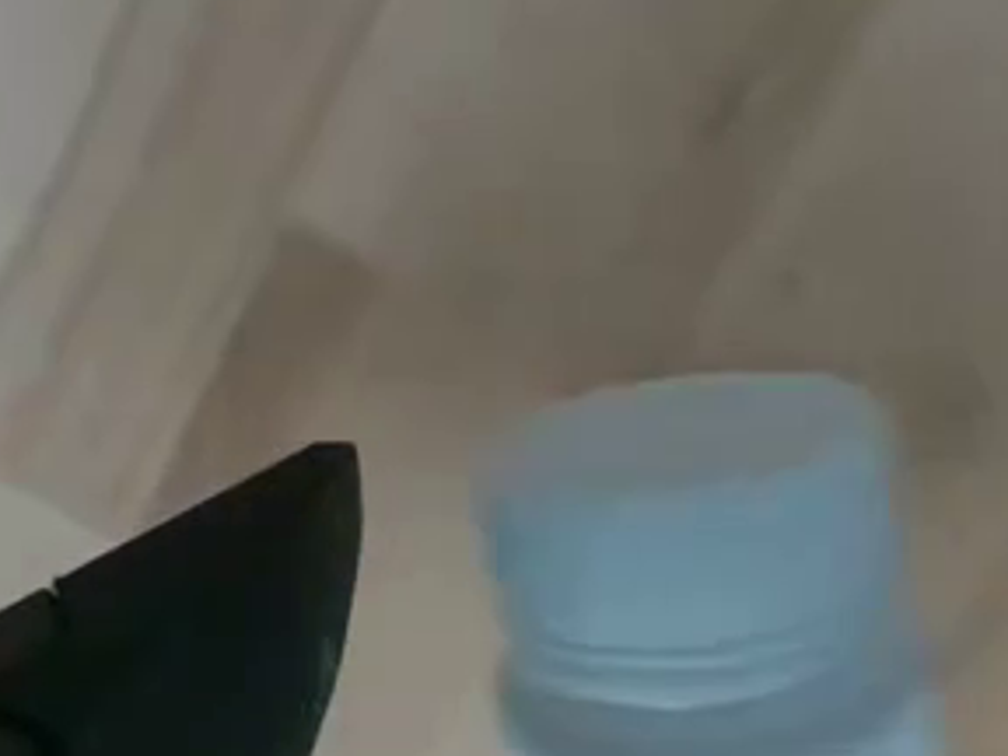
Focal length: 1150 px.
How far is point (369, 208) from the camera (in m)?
0.125
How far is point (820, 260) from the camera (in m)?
0.118
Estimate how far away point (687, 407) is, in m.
0.108
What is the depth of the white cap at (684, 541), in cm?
10.6
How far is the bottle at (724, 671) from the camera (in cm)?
10.7
